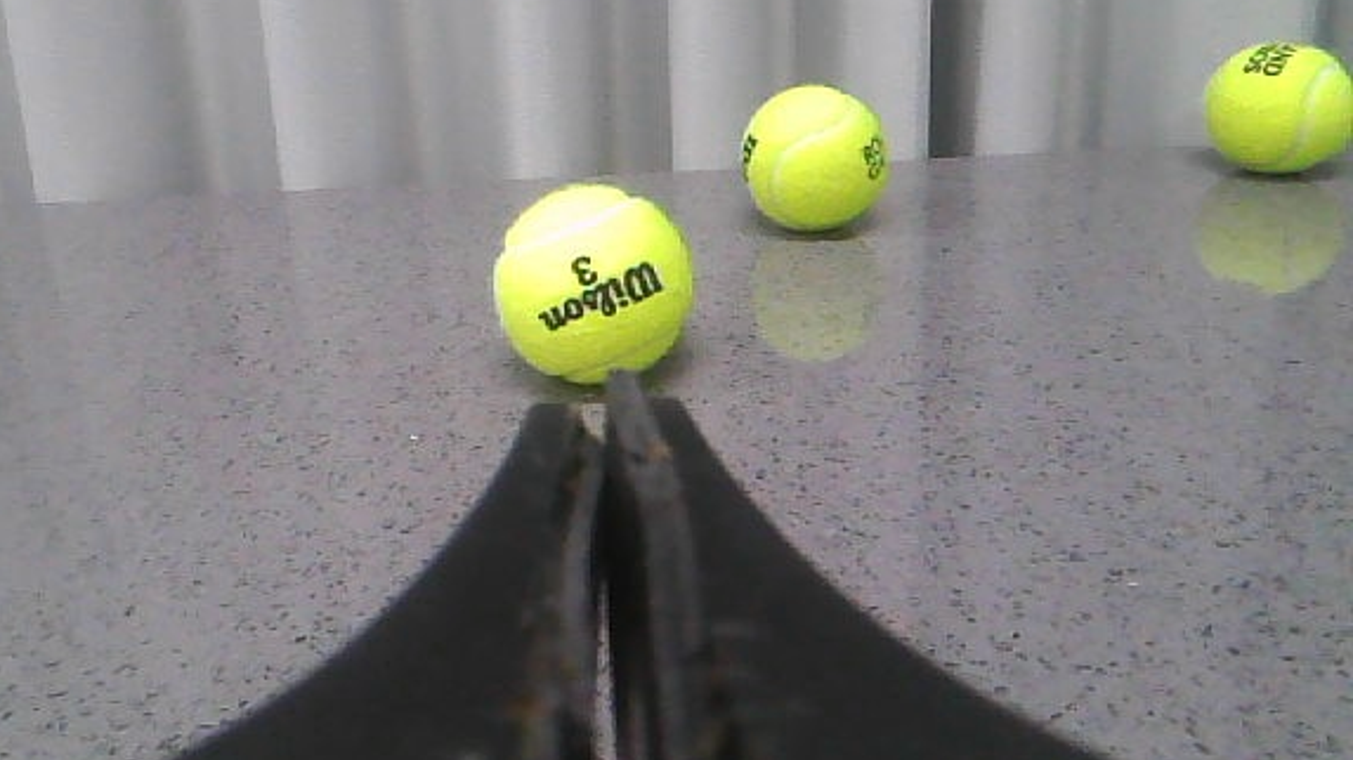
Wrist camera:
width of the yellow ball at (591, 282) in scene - 6.7cm.
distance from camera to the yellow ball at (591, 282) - 37.1cm.
